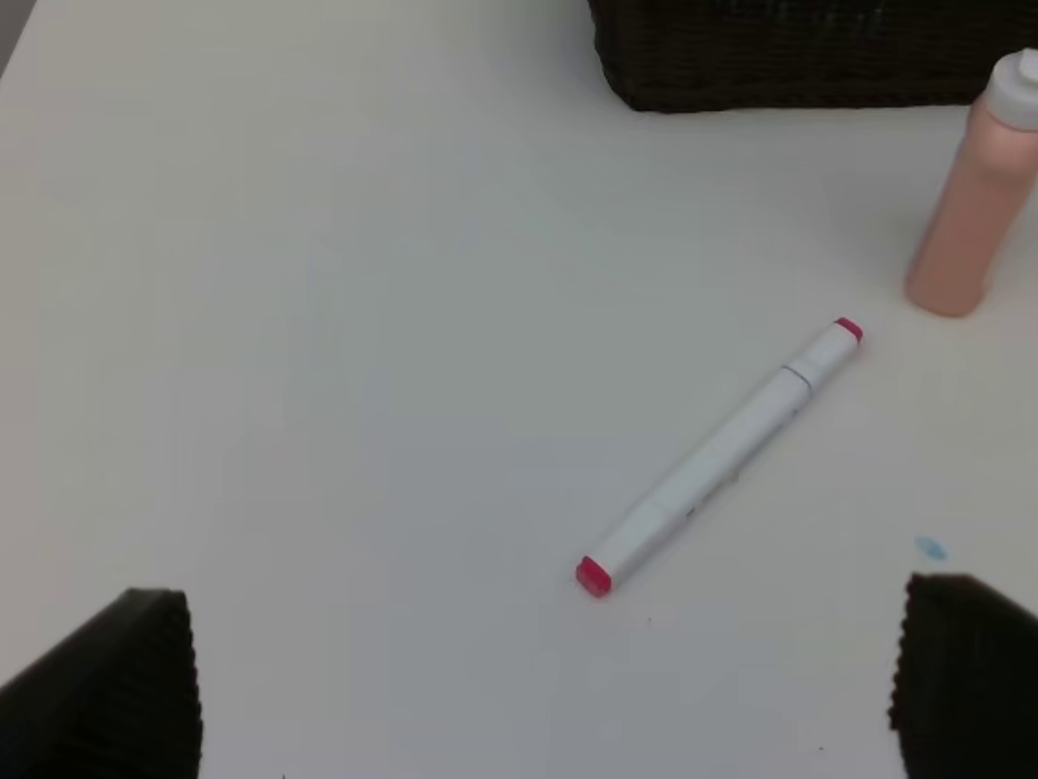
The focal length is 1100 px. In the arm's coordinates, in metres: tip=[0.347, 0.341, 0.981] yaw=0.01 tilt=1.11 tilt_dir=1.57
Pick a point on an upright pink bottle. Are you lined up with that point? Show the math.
Upright pink bottle: pixel (984, 197)
Going straight down, the gripper lands: below the picture
Error right in the picture ~ 0.180 m
Error up in the picture ~ 0.254 m
Picture right, in the arm's axes = (cos(yaw), sin(yaw)) = (cos(0.01), sin(0.01)) = (1.000, 0.010)
Picture up, in the arm's axes = (-sin(yaw), cos(yaw)) = (-0.010, 1.000)
Move = error right * picture right + error up * picture up = 0.180 * (1.000, 0.010) + 0.254 * (-0.010, 1.000) = (0.177, 0.256) m
New position = tip + move = (0.347, 0.341) + (0.177, 0.256) = (0.524, 0.597) m
Length of the move = sqrt(0.177**2 + 0.256**2) = 0.311 m
Lined up (within 0.02 m)? 0.311 >= 0.02, so no
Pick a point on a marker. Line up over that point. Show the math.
Marker: pixel (719, 457)
Going straight down, the gripper lands: below the picture
Error right in the picture ~ 0.082 m
Error up in the picture ~ 0.181 m
Picture right, in the arm's axes = (cos(yaw), sin(yaw)) = (cos(0.01), sin(0.01)) = (1.000, 0.010)
Picture up, in the arm's axes = (-sin(yaw), cos(yaw)) = (-0.010, 1.000)
Move = error right * picture right + error up * picture up = 0.082 * (1.000, 0.010) + 0.181 * (-0.010, 1.000) = (0.080, 0.182) m
New position = tip + move = (0.347, 0.341) + (0.080, 0.182) = (0.427, 0.523) m
Length of the move = sqrt(0.080**2 + 0.182**2) = 0.199 m
Lined up to begin with (within 0.02 m)? 0.199 >= 0.02, so no
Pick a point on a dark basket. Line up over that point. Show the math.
Dark basket: pixel (798, 31)
Going straight down, the gripper lands: below the picture
Error right in the picture ~ 0.128 m
Error up in the picture ~ 0.361 m
Picture right, in the arm's axes = (cos(yaw), sin(yaw)) = (cos(0.01), sin(0.01)) = (1.000, 0.010)
Picture up, in the arm's axes = (-sin(yaw), cos(yaw)) = (-0.010, 1.000)
Move = error right * picture right + error up * picture up = 0.128 * (1.000, 0.010) + 0.361 * (-0.010, 1.000) = (0.124, 0.362) m
New position = tip + move = (0.347, 0.341) + (0.124, 0.362) = (0.471, 0.703) m
Length of the move = sqrt(0.124**2 + 0.362**2) = 0.383 m
Lined up to begin with (within 0.02 m)? 0.383 >= 0.02, so no
